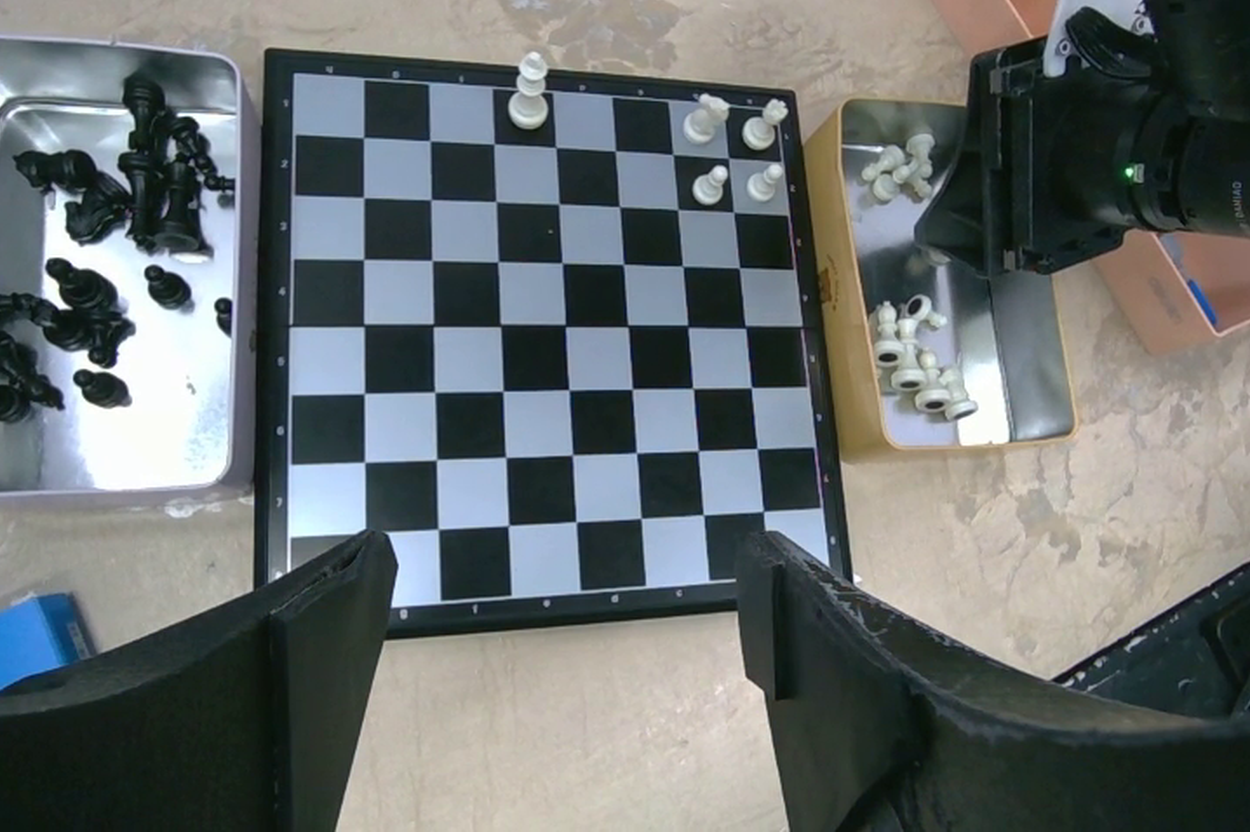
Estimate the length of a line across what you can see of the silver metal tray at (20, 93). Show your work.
Real size ≈ 19.5 cm
Opposite edges: (71, 494), (81, 42)
Size in pixels = √((81 − 71)² + (494 − 42)²) = 452 px
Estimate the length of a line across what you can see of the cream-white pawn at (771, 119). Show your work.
Real size ≈ 2.9 cm
Opposite edges: (747, 144), (786, 105)
Size in pixels = √((786 − 747)² + (144 − 105)²) = 55 px
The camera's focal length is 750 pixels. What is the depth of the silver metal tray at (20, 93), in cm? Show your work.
Depth = focal length × real size / size in pixels = 750 × 19.5 / 452 = 32.4 cm
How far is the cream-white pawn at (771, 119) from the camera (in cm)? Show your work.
Depth = focal length × real size / size in pixels = 750 × 2.9 / 55 = 39.5 cm
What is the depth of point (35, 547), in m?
0.314
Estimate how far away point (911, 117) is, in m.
0.415
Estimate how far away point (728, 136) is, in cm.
40.7
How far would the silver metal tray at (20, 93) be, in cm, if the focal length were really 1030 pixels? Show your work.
Depth = focal length × real size / size in pixels = 1030 × 19.5 / 452 = 44.4 cm
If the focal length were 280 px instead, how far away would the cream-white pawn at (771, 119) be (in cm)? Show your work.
Depth = focal length × real size / size in pixels = 280 × 2.9 / 55 = 14.8 cm
